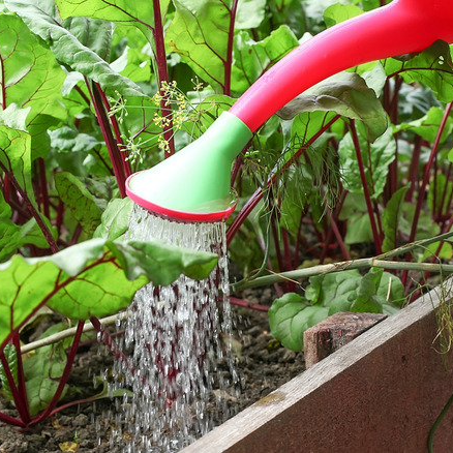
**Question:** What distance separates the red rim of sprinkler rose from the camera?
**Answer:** approximately 88.8 cm

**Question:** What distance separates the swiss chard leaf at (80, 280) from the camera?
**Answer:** approximately 81.9 cm

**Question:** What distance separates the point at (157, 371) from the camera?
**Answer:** approximately 111.2 cm

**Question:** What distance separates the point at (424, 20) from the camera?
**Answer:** approximately 97.3 cm

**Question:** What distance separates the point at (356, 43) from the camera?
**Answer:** approximately 95.2 cm

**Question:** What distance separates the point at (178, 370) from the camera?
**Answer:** approximately 111.2 cm

